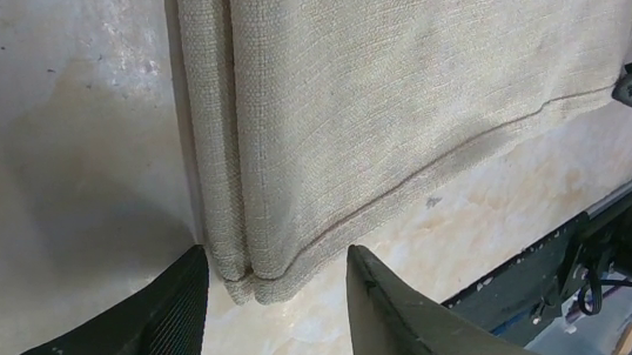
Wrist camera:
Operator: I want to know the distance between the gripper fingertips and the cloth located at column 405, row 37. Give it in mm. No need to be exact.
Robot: That's about 83 millimetres.
